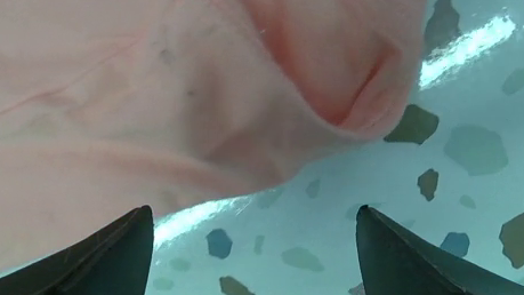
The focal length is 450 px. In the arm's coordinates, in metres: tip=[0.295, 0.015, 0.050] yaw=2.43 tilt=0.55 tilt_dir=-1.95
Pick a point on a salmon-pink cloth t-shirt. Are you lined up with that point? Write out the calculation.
Salmon-pink cloth t-shirt: at (105, 49)
Going straight down, the gripper lands at: (270, 181)
Gap right in the picture ≈ -0.065 m
Gap up in the picture ≈ 0.049 m
Picture right, in the arm's axes = (cos(yaw), sin(yaw)) = (cos(2.43), sin(2.43)) = (-0.757, 0.653)
Picture up, in the arm's axes = (-sin(yaw), cos(yaw)) = (-0.653, -0.757)
Move = gap right × picture right + gap up × picture up = -0.065 × (-0.757, 0.653) + 0.049 × (-0.653, -0.757) = (0.017, -0.080) m
Target = tip + move = (0.295, 0.015) + (0.017, -0.080) = (0.312, -0.065) m
Length of the move = √(0.017² + (-0.080)²) = 0.082 m
Lined up (within 0.02 m)? 0.082 ≥ 0.02, so no
